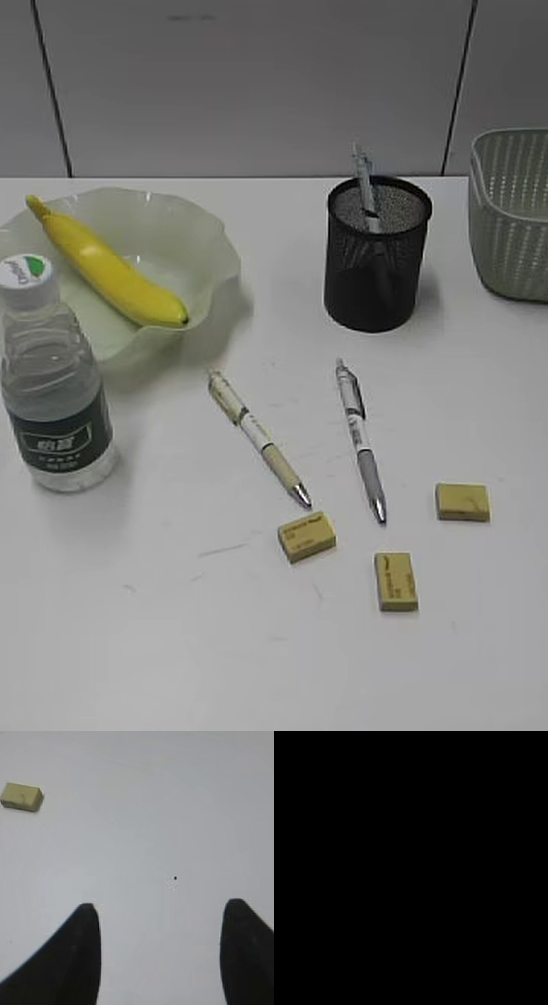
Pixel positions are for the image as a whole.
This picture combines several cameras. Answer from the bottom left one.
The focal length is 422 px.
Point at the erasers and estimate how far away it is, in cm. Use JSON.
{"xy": [22, 796], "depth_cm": 38.5}
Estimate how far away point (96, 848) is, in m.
0.37
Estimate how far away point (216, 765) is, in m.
0.42
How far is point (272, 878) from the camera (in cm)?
35.5
